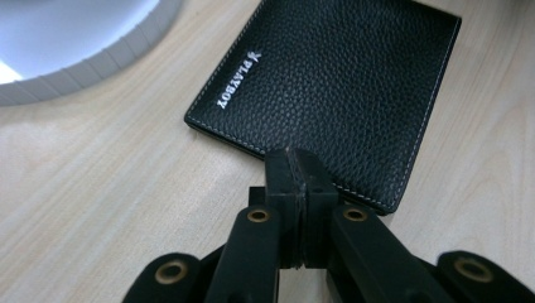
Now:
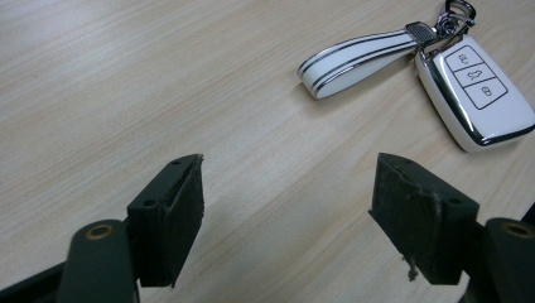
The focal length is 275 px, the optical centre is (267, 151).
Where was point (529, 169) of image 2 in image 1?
out of view
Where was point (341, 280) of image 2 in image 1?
out of view
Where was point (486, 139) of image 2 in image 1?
out of view
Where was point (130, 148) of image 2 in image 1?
out of view
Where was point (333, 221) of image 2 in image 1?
out of view
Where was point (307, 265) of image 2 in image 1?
out of view
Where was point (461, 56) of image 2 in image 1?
out of view
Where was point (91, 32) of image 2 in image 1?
out of view
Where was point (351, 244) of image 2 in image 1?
out of view
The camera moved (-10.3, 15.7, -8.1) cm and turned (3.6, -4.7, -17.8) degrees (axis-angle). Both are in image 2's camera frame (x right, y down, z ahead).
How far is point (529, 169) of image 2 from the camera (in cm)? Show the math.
Same point in image 1: out of view, so can't triangulate
Depth by eye ≈ 14.0 cm
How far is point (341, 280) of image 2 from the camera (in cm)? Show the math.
Same point in image 1: out of view, so can't triangulate
Depth by eye ≈ 11.2 cm
